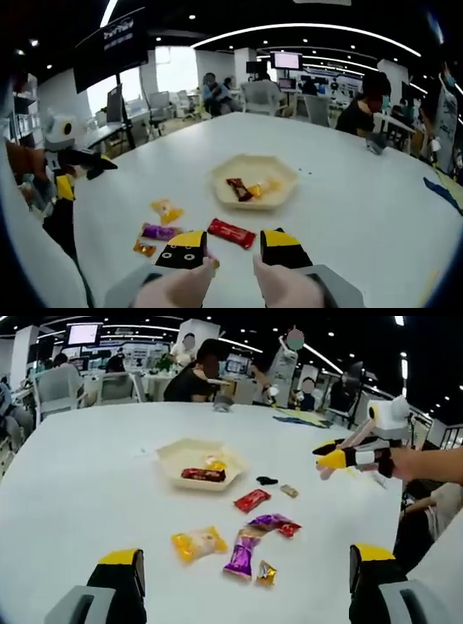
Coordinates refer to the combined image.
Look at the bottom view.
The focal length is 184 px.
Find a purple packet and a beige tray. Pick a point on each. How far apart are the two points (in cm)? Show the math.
Purple packet: at (242, 556), depth ≈ 23.2 cm
Beige tray: at (172, 455), depth ≈ 43.7 cm
Gap in the image plane ≈ 23.2 cm
Depth gap = 43.7 - 23.2 = 20.5 cm
Straight-line distance = √(gap in the image plane² + depth gap²) = √(23.2² + 20.5²) = 31.0 cm
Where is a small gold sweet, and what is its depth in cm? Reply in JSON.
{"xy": [264, 572], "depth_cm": 22.0}
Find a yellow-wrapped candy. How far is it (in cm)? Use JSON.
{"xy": [197, 542], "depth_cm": 23.3}
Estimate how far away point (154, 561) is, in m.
0.201
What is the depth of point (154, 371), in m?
2.575
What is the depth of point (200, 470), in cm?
39.7
